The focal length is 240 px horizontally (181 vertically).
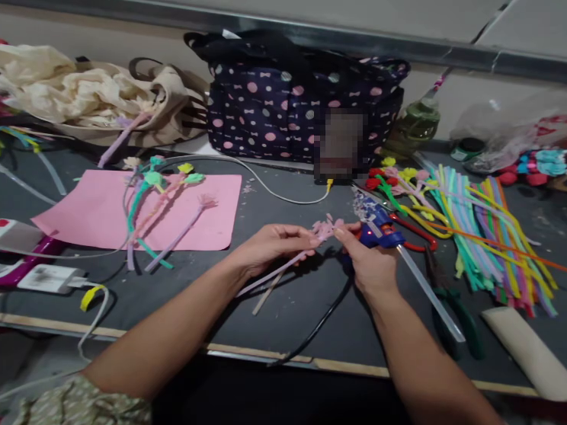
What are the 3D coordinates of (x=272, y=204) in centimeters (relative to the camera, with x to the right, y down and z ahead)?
(-1.9, -2.1, 46.0)

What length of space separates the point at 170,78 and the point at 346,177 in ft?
1.356

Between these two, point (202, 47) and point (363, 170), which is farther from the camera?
point (363, 170)

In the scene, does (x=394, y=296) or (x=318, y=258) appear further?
(x=318, y=258)

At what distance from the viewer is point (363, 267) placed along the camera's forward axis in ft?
0.967

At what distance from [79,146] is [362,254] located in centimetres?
64.9

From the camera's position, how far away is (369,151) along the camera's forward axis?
1.583 ft

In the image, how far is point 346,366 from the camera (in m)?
0.316

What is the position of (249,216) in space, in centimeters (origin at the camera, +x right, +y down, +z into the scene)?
(-6.1, 0.8, 44.6)

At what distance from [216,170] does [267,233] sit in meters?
0.263

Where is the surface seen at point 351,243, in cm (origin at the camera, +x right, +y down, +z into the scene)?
(8.9, 5.3, 31.3)

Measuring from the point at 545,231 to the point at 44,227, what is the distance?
90.2 centimetres

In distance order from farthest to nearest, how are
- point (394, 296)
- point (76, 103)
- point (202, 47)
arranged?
1. point (76, 103)
2. point (202, 47)
3. point (394, 296)

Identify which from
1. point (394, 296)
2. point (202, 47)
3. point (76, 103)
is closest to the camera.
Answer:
point (394, 296)

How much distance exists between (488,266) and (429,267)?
9.2 centimetres

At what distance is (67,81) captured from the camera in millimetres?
462

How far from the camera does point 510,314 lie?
0.334 m

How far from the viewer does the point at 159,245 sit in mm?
403

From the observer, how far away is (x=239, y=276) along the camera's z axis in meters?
0.321

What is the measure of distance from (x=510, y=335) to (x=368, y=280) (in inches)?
9.25

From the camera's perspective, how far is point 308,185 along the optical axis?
0.492m

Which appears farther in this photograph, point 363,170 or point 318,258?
point 363,170

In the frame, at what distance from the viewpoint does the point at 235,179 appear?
495 millimetres
